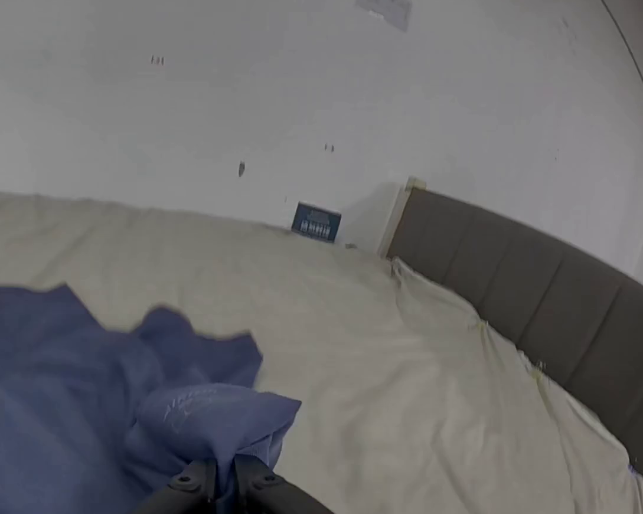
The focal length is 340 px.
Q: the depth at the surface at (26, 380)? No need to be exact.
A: 16 cm
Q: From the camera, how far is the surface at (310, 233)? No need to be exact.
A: 122 cm
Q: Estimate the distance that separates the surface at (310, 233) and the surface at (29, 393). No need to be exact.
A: 110 cm
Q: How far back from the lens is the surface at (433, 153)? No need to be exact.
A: 133 cm
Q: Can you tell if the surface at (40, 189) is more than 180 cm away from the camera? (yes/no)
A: no
